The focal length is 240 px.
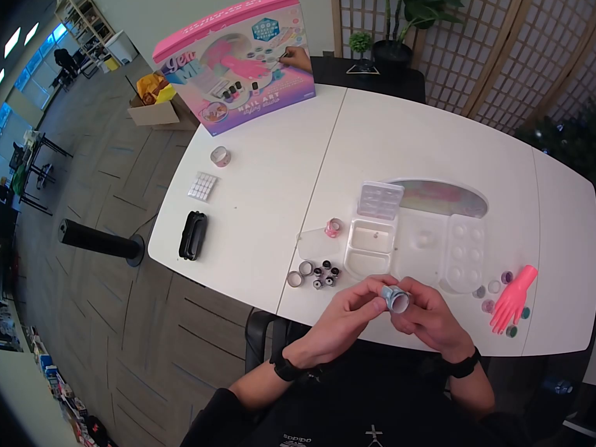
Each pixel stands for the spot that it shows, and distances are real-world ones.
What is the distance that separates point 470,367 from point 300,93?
708 mm

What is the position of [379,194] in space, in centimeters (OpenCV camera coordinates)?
(13.7, -4.8, 38.5)

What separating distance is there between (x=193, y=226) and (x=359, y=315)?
1.456 ft

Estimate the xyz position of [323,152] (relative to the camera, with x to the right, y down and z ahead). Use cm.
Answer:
(5.8, -16.5, 54.0)

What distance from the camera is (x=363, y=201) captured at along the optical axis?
41.5cm

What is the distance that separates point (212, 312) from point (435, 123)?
1.429 m

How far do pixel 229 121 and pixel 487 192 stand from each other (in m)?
0.662

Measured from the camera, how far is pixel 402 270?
0.416 meters

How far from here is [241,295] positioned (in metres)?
0.494

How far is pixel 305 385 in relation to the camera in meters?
0.333

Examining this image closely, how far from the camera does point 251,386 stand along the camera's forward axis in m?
0.327

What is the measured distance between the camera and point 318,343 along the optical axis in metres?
0.279

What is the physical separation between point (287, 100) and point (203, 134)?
0.859ft

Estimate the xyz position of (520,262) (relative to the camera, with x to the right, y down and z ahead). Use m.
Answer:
(0.522, 0.098, 0.377)

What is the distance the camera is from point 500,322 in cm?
35.2

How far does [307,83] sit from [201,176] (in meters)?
0.364

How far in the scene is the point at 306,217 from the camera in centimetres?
50.6

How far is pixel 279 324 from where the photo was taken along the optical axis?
685 mm
